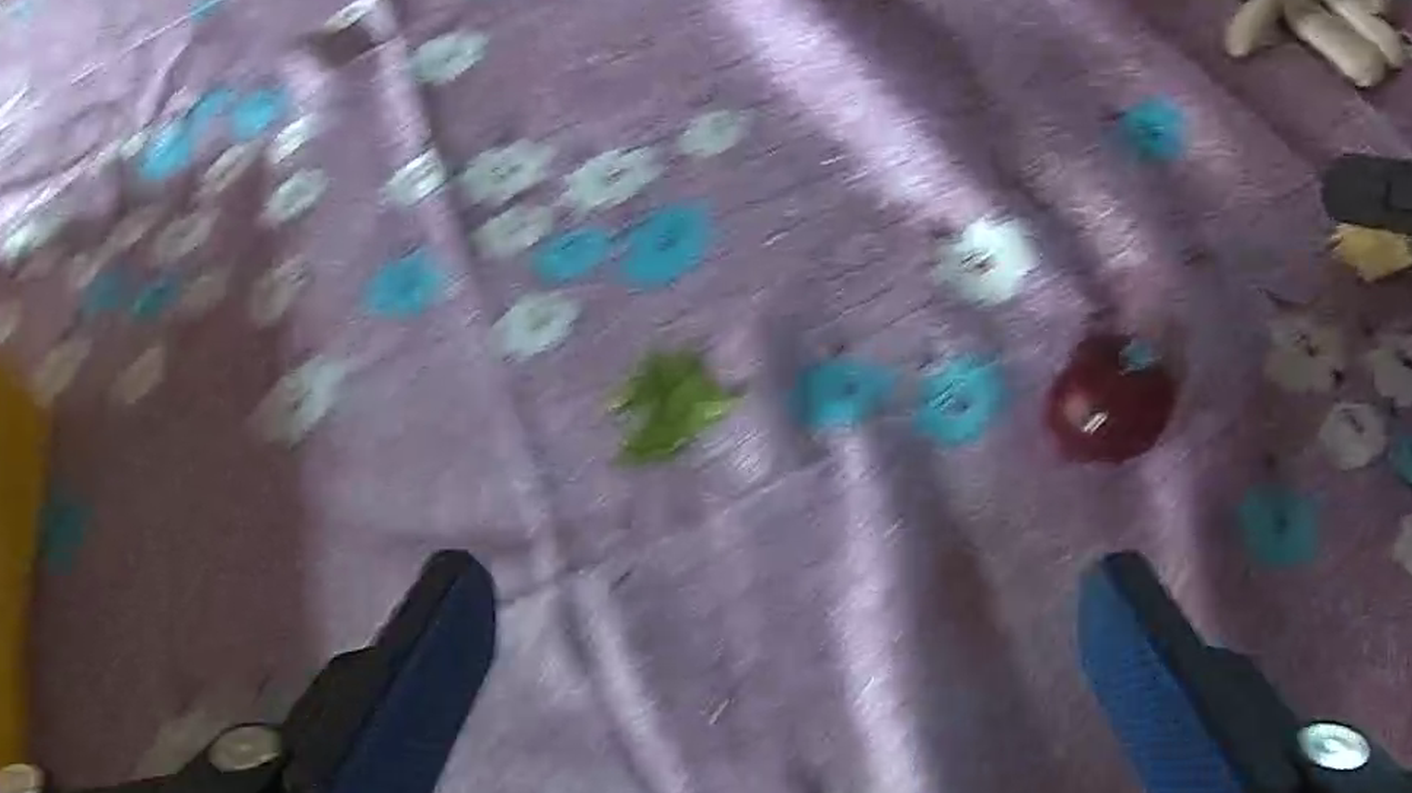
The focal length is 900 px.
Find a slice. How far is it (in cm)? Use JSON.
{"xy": [1380, 252], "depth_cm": 21.0}
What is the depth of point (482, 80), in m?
0.28
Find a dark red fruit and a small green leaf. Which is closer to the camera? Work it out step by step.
Dark red fruit: at (1106, 394), depth ≈ 18.2 cm
Small green leaf: at (668, 408), depth ≈ 20.4 cm
Compare the depths: 18.2 < 20.4
Closer: dark red fruit
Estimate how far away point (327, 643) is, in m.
0.17
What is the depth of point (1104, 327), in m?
0.21
